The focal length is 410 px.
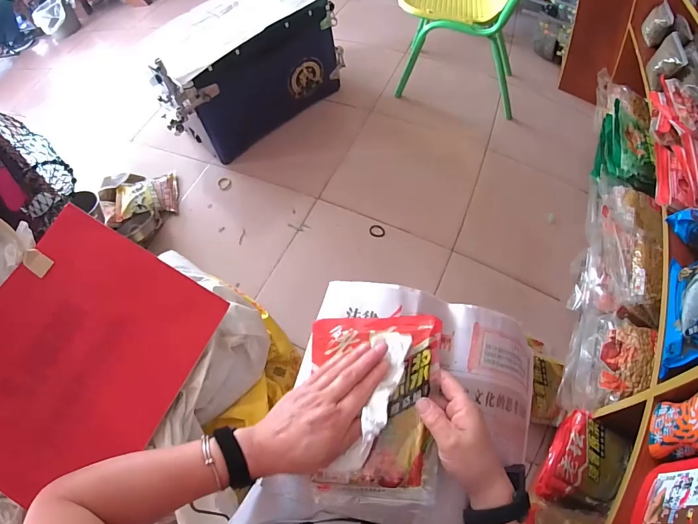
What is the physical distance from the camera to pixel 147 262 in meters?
0.643

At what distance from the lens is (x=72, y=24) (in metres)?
1.812

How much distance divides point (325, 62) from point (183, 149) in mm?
565

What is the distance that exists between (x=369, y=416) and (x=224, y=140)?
992mm

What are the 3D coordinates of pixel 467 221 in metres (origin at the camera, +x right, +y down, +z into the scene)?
(0.327, -0.110, 1.088)

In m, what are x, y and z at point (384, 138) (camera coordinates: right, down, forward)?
(0.123, -0.380, 1.246)

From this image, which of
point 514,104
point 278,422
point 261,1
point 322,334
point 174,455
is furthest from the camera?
point 514,104

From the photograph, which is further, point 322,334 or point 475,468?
point 322,334

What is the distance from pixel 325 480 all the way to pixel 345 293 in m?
0.223

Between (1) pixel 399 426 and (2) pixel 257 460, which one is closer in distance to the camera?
(2) pixel 257 460

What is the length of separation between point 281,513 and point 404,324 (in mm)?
258

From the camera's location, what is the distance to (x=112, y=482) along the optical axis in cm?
28.6

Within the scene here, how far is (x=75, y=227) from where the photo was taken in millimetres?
598

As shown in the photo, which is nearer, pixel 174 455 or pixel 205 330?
pixel 174 455

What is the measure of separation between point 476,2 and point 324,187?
2.643ft

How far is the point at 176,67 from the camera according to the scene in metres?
0.922

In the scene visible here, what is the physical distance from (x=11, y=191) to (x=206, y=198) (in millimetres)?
599

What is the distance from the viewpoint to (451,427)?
38.6cm

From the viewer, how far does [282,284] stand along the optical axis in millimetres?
1019

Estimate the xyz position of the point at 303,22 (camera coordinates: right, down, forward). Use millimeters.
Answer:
(-89, -689, 1040)

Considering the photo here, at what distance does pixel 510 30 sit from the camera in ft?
4.843

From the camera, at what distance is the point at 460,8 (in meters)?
1.057

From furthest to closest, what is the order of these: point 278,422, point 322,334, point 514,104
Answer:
point 514,104 → point 322,334 → point 278,422
